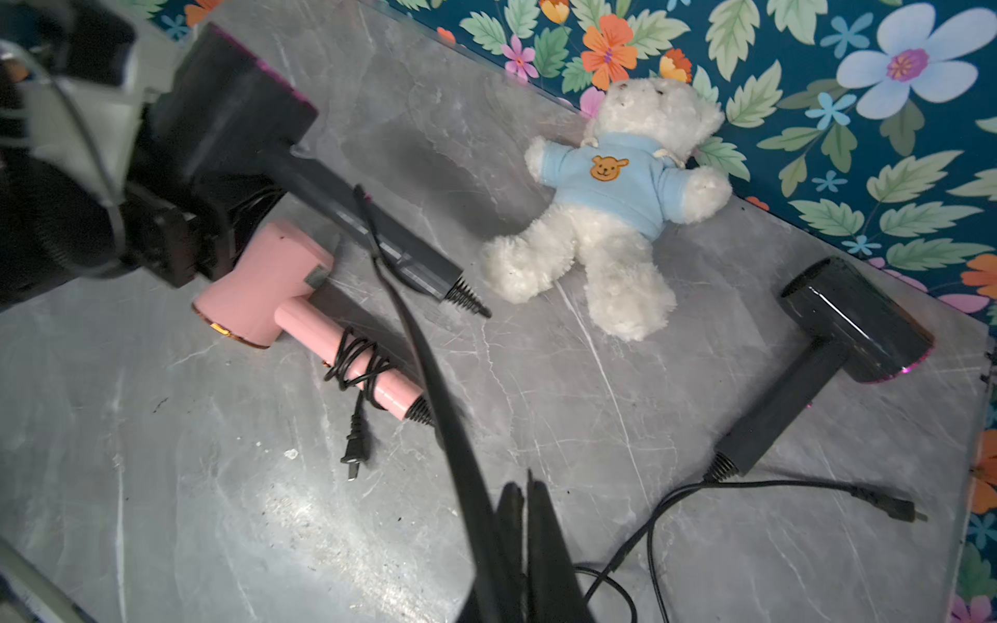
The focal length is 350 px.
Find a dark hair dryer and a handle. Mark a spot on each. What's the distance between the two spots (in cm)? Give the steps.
Dark hair dryer: pixel (870, 340), depth ≈ 33.7 cm
Handle: pixel (773, 411), depth ≈ 35.3 cm
Offset in the image plane ≈ 10.7 cm
Depth offset = 35.3 - 33.7 = 1.6 cm
Straight-line distance = √(offset in the image plane² + depth offset²) = √(10.7² + 1.6²) = 10.8 cm
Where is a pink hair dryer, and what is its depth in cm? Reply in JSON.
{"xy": [254, 303], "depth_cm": 33.9}
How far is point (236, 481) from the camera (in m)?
0.355
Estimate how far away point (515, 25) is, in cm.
45.5
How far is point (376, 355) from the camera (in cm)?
35.1
